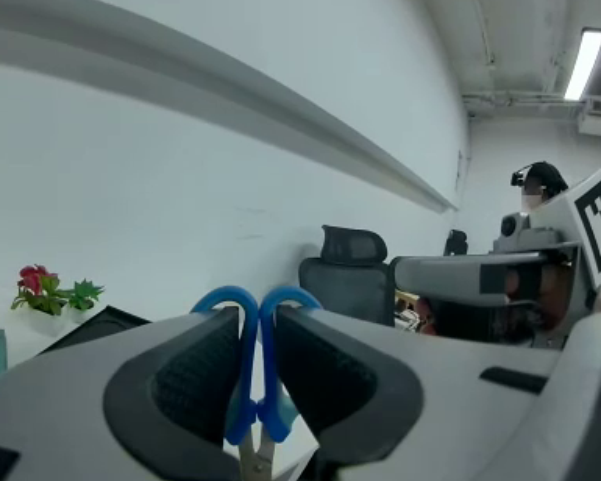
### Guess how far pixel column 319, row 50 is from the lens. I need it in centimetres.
Around 68.1 centimetres.

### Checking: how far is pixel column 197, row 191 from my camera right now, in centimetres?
Around 67.0 centimetres.

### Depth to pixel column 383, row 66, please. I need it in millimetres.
Around 1052 millimetres.

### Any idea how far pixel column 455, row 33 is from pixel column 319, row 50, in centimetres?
Around 262.9 centimetres.

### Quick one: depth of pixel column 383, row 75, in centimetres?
Around 106.2 centimetres.

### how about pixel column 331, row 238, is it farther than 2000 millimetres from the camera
No.

